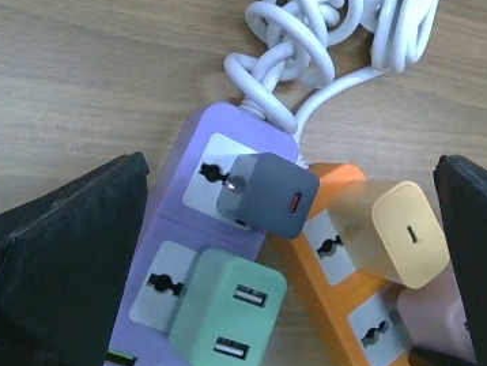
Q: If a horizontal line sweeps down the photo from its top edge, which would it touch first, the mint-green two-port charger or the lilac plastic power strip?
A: the lilac plastic power strip
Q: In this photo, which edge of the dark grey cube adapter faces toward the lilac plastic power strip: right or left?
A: left
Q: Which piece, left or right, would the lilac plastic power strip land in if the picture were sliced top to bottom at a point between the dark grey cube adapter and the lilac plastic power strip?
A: left
